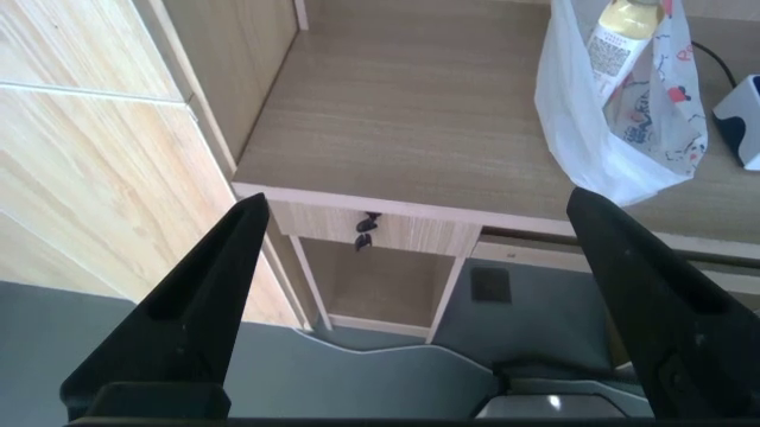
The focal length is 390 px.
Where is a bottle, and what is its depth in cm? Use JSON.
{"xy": [619, 45], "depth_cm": 46.2}
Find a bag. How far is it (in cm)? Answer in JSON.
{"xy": [626, 148], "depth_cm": 39.2}
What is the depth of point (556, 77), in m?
0.483
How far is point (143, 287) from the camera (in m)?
0.919
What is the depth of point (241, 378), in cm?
104.4
